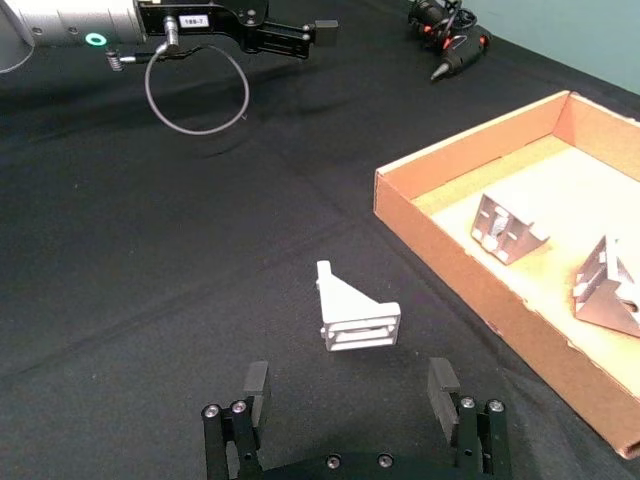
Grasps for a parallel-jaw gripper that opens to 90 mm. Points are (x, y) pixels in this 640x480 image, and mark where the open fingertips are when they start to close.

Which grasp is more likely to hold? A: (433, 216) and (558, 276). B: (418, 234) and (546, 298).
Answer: A

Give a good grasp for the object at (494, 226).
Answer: [[455, 210], [547, 264]]

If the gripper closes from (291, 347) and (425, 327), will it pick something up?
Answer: Yes

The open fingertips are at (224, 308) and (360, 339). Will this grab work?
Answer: No

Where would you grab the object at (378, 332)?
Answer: [[346, 269], [355, 382]]

